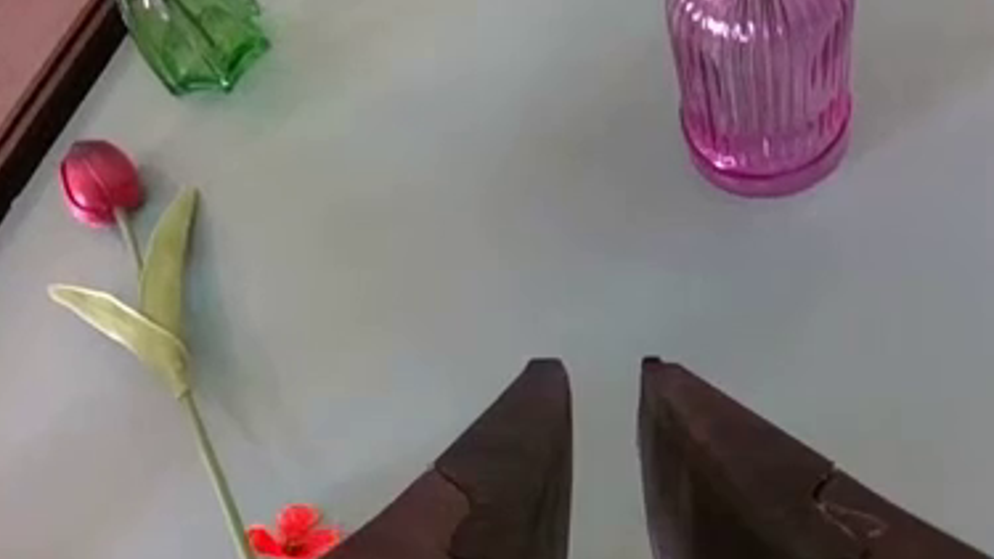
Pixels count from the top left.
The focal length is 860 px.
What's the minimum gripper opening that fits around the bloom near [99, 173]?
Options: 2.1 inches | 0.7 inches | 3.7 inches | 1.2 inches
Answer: 1.2 inches
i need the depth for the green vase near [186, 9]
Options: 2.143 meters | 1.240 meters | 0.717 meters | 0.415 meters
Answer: 0.415 meters
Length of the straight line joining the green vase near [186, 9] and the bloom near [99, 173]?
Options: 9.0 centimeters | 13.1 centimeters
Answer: 9.0 centimeters
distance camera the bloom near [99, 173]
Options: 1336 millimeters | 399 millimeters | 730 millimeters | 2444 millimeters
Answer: 399 millimeters
